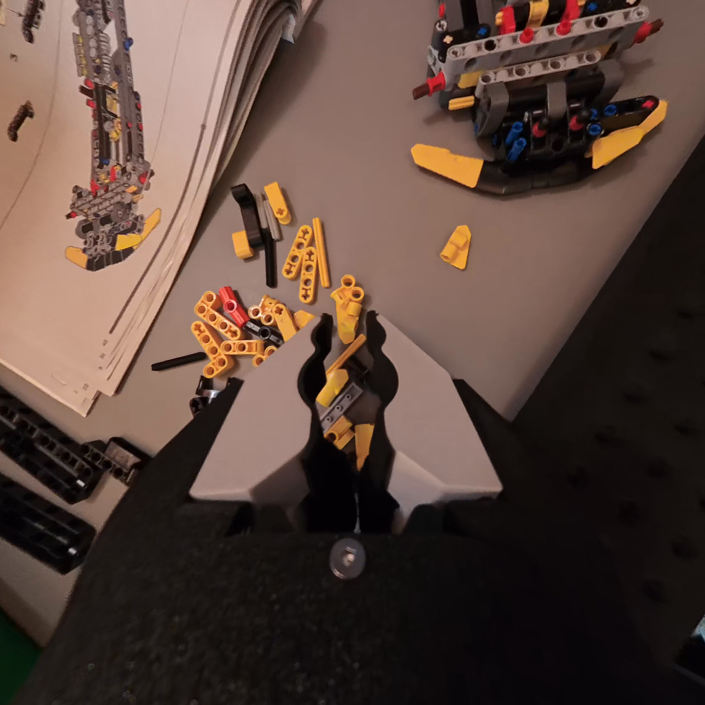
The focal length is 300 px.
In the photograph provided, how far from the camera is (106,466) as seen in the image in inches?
6.45

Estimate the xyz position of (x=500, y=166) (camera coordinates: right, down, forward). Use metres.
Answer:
(0.077, -0.096, 0.153)

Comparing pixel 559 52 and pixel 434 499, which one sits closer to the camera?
pixel 434 499

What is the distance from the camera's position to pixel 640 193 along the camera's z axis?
0.152 metres

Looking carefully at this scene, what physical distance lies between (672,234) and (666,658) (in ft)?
0.587

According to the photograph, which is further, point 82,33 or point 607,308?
point 82,33

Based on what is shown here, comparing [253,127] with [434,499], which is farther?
[253,127]

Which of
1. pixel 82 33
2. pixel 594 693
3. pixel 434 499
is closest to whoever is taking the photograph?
pixel 594 693

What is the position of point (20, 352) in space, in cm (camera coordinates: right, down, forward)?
(-20.3, 0.0, 18.1)

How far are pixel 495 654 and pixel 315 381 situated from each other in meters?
0.077

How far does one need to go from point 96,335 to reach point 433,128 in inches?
9.03

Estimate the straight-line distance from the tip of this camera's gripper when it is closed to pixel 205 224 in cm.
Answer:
11.1

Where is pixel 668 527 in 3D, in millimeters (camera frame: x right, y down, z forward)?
(131, 72, 122)

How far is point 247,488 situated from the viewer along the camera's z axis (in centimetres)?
6.4

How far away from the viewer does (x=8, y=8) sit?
0.174 meters

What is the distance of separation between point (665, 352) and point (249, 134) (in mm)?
241

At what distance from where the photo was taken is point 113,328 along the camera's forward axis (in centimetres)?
17.5

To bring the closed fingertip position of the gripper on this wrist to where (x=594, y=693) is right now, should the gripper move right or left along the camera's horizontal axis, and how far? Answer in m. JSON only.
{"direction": "right", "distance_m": 0.030}

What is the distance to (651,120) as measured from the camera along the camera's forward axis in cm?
14.6

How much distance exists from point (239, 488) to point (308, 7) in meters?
0.258

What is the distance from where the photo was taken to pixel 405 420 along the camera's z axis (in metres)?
0.081

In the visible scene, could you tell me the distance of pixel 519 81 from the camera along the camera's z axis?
0.474 feet

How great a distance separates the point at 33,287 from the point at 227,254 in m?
0.125

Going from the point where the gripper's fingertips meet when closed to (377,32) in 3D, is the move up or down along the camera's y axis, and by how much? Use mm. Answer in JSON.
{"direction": "up", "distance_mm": 172}

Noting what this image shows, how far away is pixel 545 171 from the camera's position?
152mm

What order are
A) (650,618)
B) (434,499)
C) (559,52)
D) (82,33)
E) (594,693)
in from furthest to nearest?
(82,33) → (559,52) → (650,618) → (434,499) → (594,693)

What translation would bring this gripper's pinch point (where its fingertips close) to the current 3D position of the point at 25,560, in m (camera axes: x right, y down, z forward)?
(-0.190, 0.135, 0.019)
